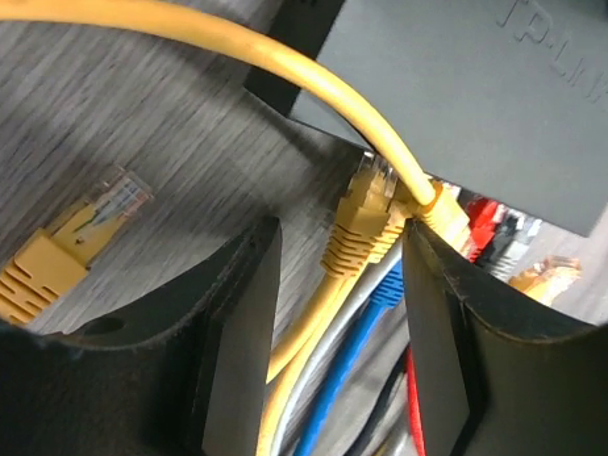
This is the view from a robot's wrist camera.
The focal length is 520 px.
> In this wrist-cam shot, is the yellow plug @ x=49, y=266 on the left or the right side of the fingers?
left
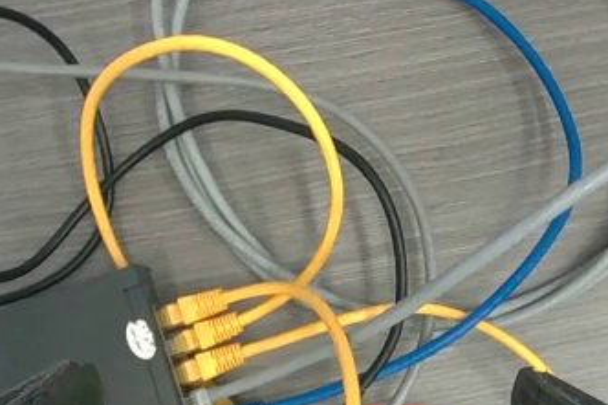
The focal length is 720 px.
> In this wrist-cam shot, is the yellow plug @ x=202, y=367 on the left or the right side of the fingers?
left
